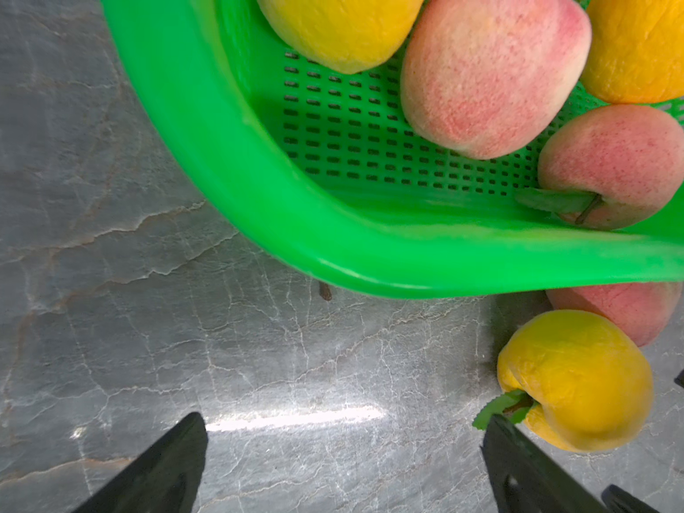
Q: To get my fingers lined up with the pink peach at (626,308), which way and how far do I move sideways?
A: 173 mm right
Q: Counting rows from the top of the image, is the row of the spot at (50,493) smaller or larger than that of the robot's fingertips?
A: larger
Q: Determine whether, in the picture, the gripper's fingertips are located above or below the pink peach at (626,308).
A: below
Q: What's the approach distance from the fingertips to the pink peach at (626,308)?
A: 85 mm
